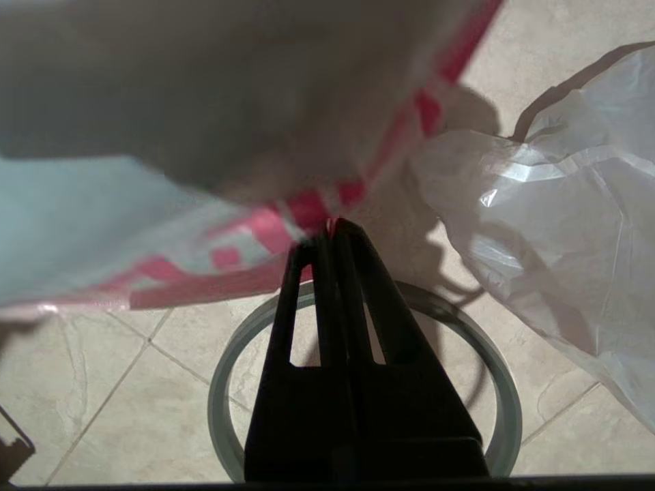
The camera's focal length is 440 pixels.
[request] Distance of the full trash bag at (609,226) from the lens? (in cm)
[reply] The full trash bag at (609,226) sits 23.3 cm from the camera.
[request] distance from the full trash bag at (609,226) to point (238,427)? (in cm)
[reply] The 3D distance between the full trash bag at (609,226) and point (238,427) comes to 32.7 cm.
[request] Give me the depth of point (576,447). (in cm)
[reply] Looking through the camera, point (576,447) is about 38.3 cm away.
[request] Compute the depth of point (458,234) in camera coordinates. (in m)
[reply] Seen from the camera, point (458,234) lies at a depth of 0.284 m.
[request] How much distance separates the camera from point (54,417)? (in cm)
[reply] Point (54,417) lies at roughly 40.4 cm from the camera.
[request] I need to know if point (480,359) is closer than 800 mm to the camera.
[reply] yes
